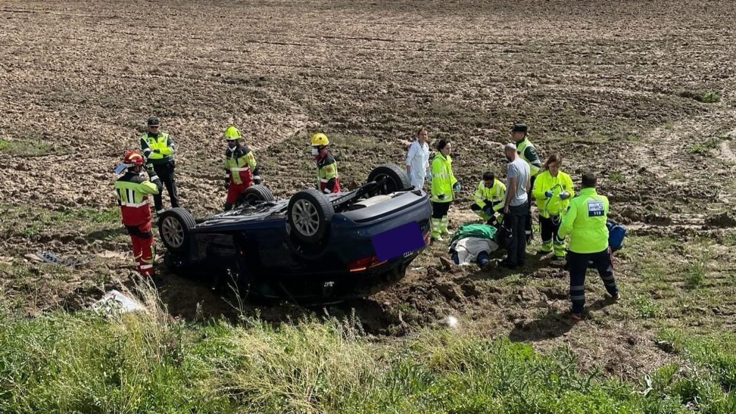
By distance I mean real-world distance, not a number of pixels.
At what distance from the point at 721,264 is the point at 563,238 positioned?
92.9 inches

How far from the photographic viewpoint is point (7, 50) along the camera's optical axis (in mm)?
24344

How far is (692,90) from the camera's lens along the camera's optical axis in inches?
733

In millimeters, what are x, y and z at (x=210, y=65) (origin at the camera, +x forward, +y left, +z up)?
(23000, 5073, 4546)

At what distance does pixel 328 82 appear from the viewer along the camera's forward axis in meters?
20.9

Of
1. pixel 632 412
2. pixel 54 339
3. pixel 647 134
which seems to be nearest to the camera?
pixel 632 412

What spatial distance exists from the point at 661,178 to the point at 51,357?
35.1ft

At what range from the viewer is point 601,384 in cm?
616

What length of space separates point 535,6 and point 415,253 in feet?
86.4

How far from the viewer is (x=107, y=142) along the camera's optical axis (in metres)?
16.0

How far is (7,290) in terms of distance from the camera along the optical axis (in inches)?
356

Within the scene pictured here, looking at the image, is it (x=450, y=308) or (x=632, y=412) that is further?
(x=450, y=308)

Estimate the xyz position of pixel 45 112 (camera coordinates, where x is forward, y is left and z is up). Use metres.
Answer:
(18.02, 8.14, 2.39)

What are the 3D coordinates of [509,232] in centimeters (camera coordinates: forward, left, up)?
(1000, -198, -35)

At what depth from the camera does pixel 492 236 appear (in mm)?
10266

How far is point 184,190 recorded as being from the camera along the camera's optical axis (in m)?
13.4

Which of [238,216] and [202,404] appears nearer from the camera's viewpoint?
[202,404]

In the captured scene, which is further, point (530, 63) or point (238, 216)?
point (530, 63)

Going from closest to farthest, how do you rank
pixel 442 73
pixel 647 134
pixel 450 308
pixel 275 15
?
pixel 450 308, pixel 647 134, pixel 442 73, pixel 275 15

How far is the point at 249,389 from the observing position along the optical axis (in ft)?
19.4

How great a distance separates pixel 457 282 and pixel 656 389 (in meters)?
3.34

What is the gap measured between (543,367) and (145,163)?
8225mm

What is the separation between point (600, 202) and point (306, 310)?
3.58 m
